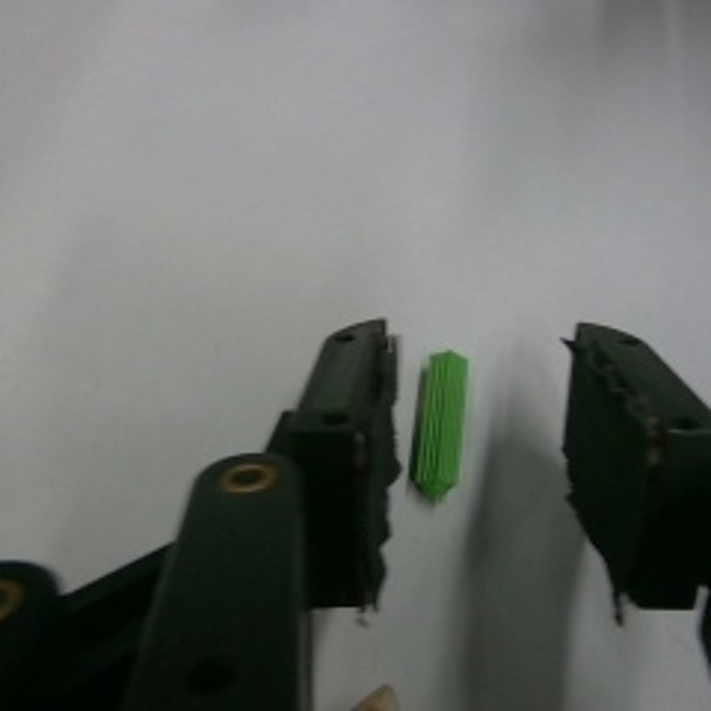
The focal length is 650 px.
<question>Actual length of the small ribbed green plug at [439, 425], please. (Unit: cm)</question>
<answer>I'd guess 2.7cm.</answer>
